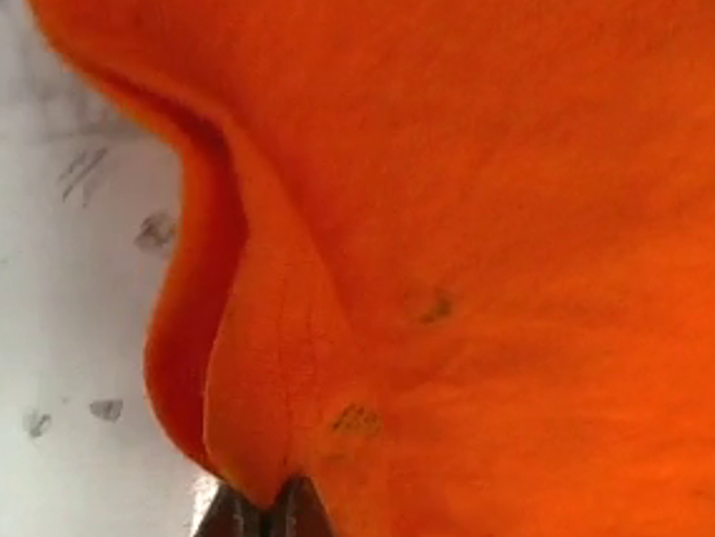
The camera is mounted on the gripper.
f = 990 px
Operator: Tell me how far into the scene the cloth at x=590, y=151 sits, measured from the camera. Answer in centimetres. Roughly is fine. Return JSON.
Robot: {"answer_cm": 16}
Operator: For this image, determine the depth of pixel x=11, y=473. Answer in centimetres. Roughly is fine. Return JSON.
Robot: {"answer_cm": 17}
Operator: How far away from the viewer does pixel x=460, y=392 sit in centimetres? Roughly is fine. Return JSON.
Robot: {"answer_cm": 18}
Operator: How far off is pixel x=104, y=400 from whoever took this picture in centimetres? Roughly is fine. Return JSON.
Robot: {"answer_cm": 17}
Operator: Need to know if pixel x=590, y=284 is further from the camera than pixel x=543, y=48. Return JSON.
Robot: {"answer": true}
